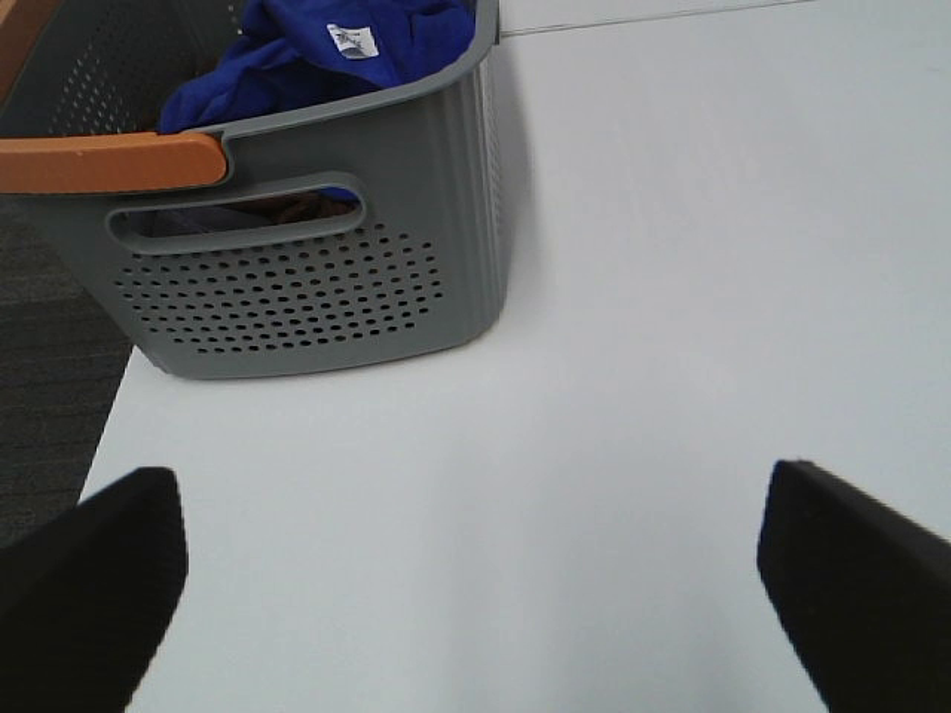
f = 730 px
Would a gripper nudging the orange handle straight to the image's closest side edge push it left or right?
Answer:
Left.
Would the orange handle be left of centre in a horizontally flipped copy of this image?
Answer:
No.
